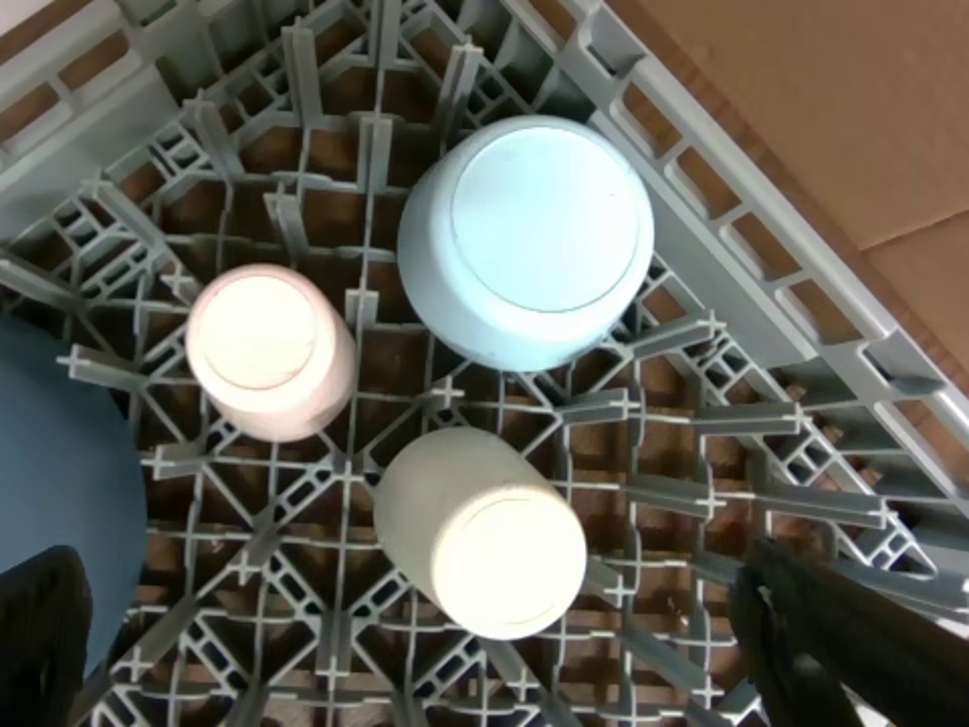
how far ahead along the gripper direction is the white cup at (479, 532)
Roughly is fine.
Roughly 11 centimeters ahead of the tips.
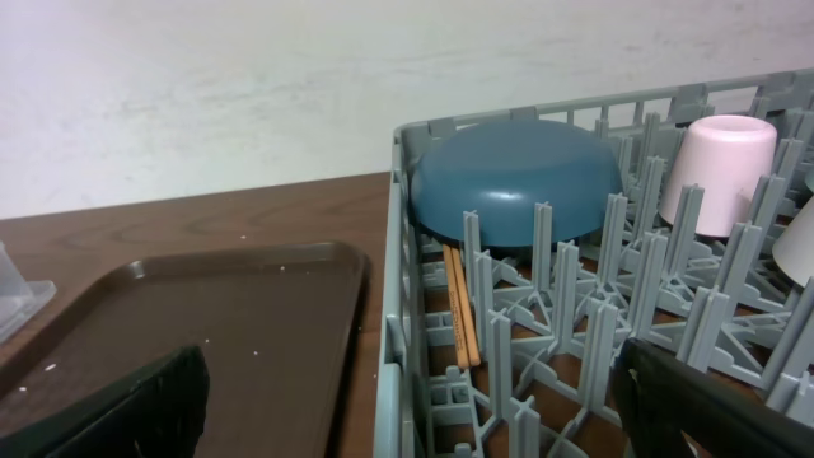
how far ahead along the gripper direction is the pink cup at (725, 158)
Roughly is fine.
Roughly 24 centimeters ahead of the tips.
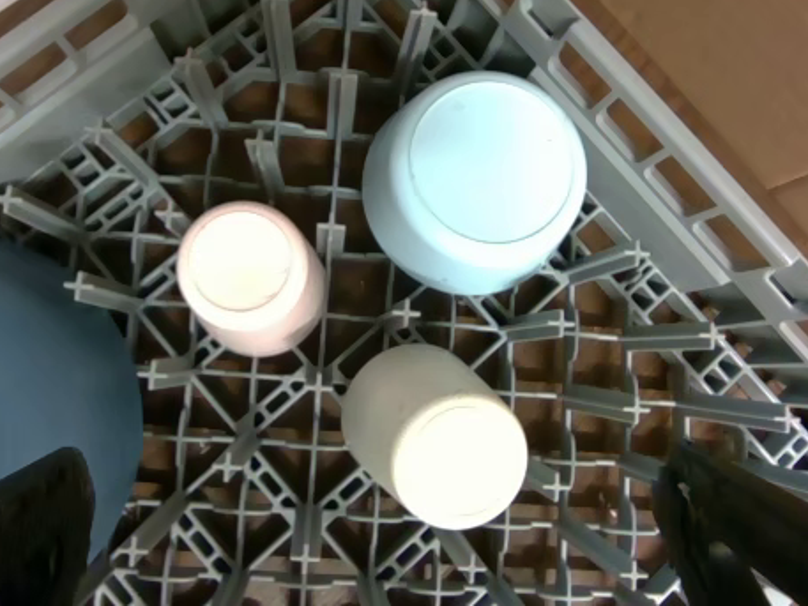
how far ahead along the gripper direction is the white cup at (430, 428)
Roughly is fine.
Roughly 11 centimeters ahead of the tips.
